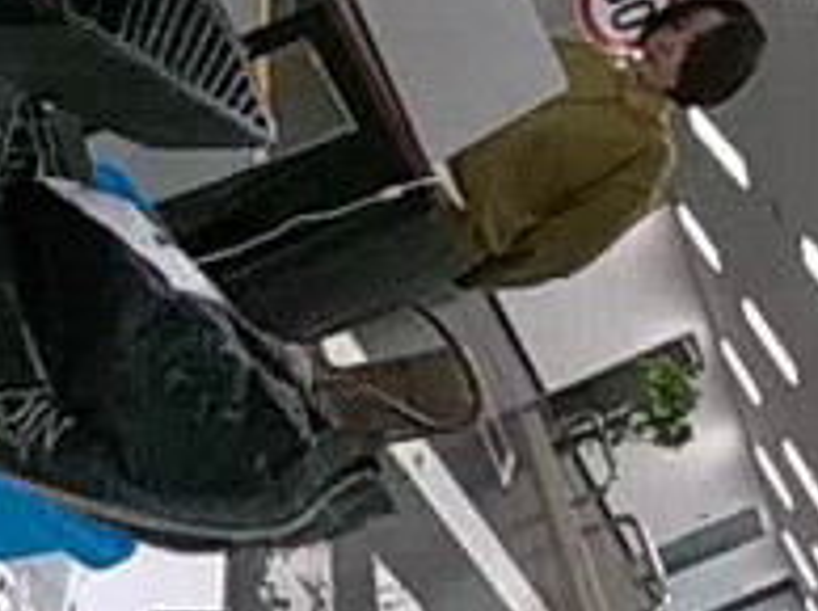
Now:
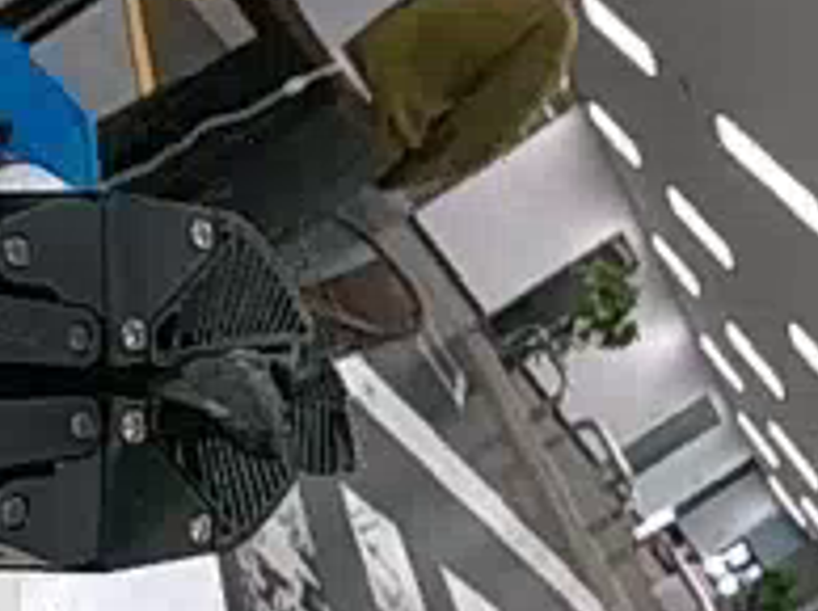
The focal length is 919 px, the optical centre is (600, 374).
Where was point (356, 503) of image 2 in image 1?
[385, 579]
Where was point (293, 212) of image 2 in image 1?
[369, 296]
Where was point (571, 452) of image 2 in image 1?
[607, 543]
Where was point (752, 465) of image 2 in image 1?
[790, 584]
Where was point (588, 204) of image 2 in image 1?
[662, 300]
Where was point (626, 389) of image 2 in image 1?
[672, 487]
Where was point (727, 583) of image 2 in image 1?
out of view
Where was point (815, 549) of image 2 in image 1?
out of view
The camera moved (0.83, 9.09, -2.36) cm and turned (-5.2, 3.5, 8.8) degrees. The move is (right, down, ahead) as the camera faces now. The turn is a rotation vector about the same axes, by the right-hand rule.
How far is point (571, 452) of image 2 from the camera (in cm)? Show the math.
Match in image 1: (607, 543)
Lens distortion: small
Without the rotation = (607, 543) rotated by (5.2, -3.5, -8.8) degrees = (570, 460)
Disparity in y = 460 - 452 = 8 px, too small to triangulate
Estimated depth ≈ 814.6 cm
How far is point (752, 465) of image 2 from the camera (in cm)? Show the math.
Match in image 1: (790, 584)
Lens distortion: small
Without the rotation = (790, 584) rotated by (5.2, -3.5, -8.8) degrees = (753, 470)
Disparity in y = 470 - 465 = 5 px, too small to triangulate
Estimated depth ≈ 820.3 cm
